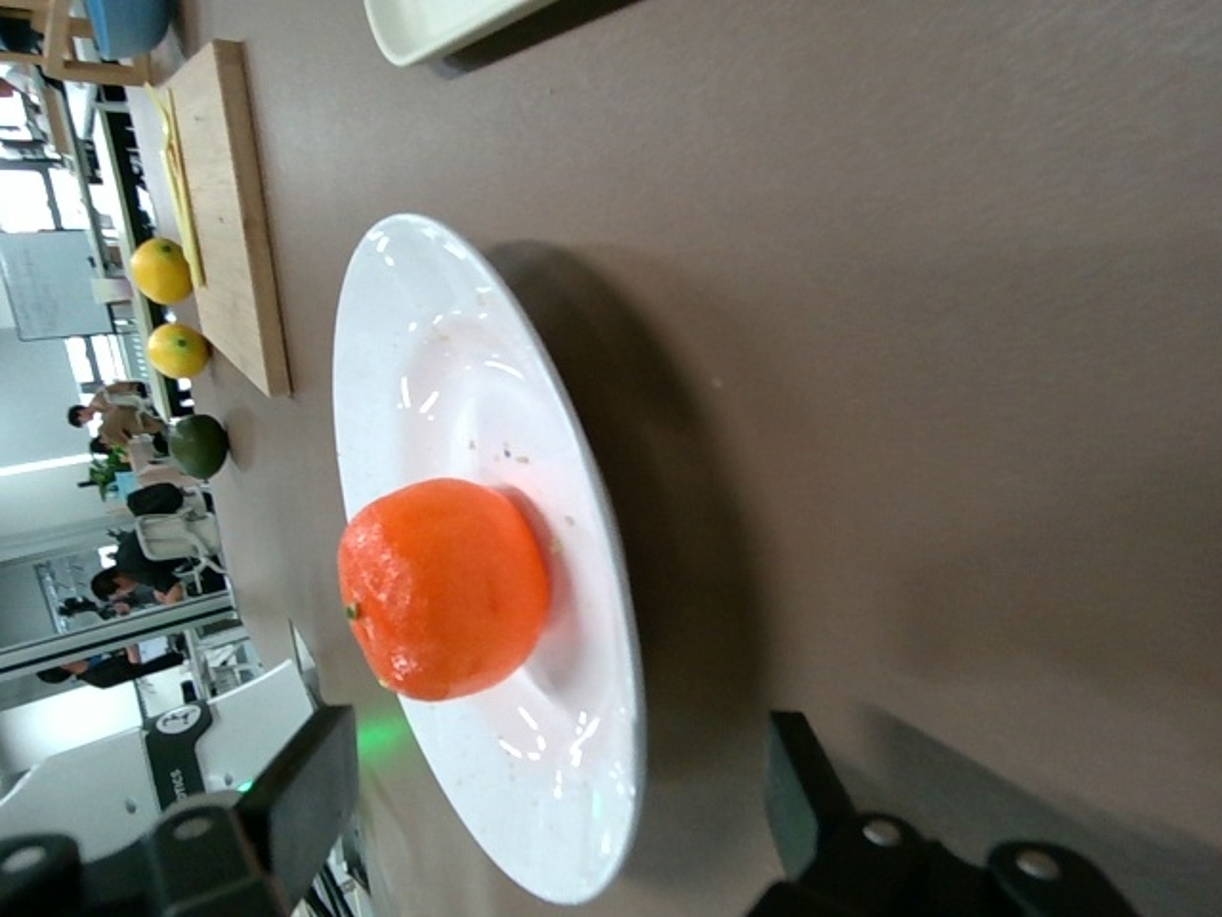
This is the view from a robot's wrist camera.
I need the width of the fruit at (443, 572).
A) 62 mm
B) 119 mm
A) 62 mm

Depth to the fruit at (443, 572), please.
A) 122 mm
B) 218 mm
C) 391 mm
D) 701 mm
B) 218 mm

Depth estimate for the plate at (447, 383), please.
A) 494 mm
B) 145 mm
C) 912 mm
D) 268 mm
D) 268 mm

